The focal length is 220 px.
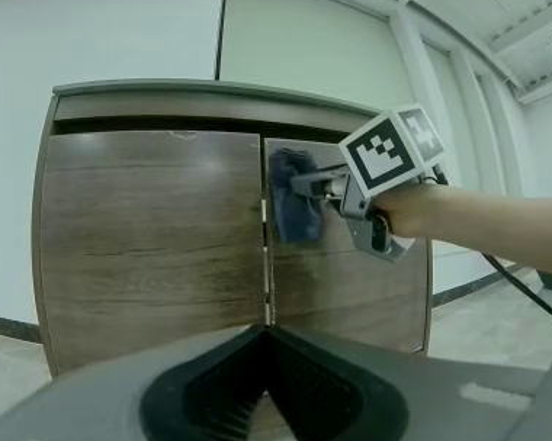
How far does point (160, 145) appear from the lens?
29.8cm

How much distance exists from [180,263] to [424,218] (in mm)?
313

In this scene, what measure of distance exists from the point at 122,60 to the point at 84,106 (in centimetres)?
83.4

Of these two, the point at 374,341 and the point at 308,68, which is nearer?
the point at 374,341

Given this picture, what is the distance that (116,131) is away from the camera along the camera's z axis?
0.279m

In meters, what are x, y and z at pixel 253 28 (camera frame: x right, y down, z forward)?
(-0.122, -1.216, 1.110)

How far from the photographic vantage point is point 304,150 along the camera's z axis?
1.208ft

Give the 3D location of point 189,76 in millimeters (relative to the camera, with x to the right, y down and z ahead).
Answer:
(-380, -655, 833)

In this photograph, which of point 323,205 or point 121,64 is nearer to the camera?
point 323,205

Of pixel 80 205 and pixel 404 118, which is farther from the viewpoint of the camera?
pixel 80 205

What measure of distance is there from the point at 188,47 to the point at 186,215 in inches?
40.57

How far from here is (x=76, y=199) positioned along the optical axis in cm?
25.0

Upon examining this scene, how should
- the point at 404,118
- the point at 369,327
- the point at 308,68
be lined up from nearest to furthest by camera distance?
the point at 404,118
the point at 369,327
the point at 308,68

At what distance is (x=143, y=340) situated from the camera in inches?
10.51

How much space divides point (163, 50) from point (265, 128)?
0.942 m

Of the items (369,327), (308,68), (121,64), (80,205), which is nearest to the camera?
(80,205)

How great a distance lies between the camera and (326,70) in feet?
4.046

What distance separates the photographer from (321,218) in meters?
0.344

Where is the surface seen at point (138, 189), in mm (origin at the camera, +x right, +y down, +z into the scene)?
(-200, -46, 283)

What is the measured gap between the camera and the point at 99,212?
26.1 centimetres

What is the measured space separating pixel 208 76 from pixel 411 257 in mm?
1042

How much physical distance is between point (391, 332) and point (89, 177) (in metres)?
0.607

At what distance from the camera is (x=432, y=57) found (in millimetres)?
1719
